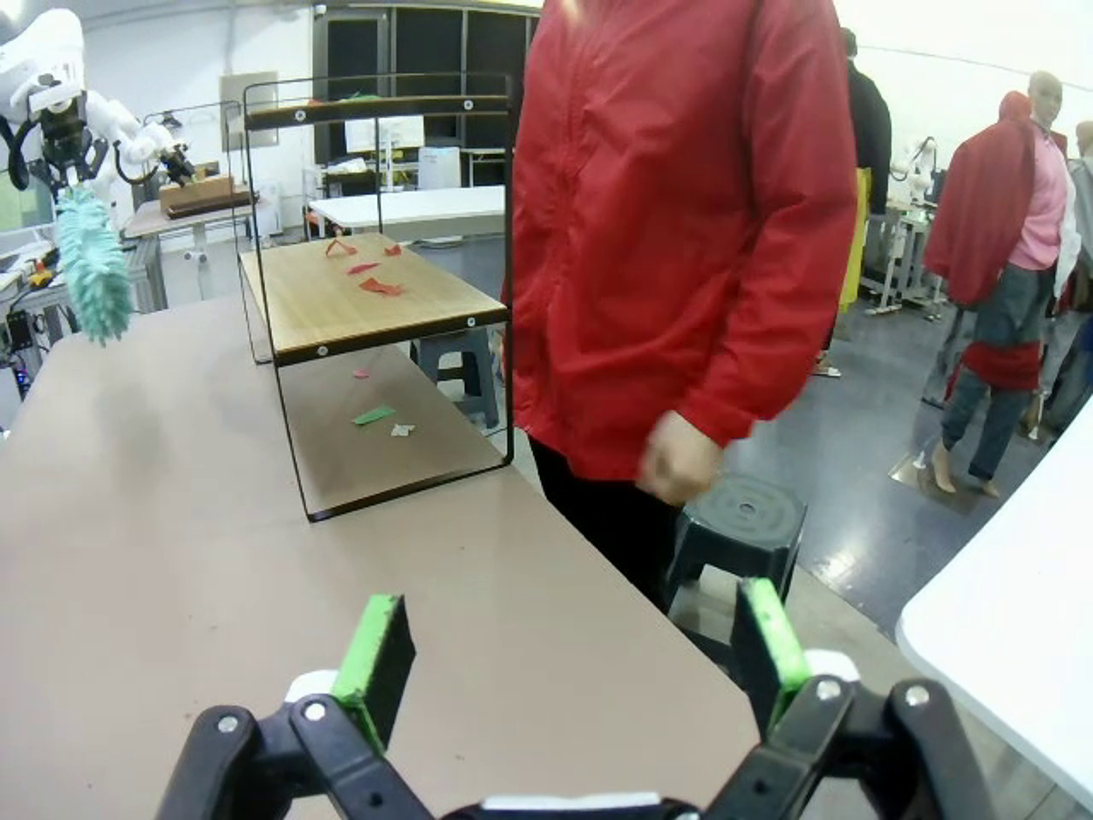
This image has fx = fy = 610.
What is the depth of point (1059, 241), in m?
1.507
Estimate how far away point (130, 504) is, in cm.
51.5
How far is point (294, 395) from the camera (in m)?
0.730
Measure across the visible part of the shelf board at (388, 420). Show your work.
Actual size ≈ 19.3 cm
Opposite edges: (294, 442), (456, 406)
Size in pixels = √((456 - 294)² + (442 - 406)²) = 166 px
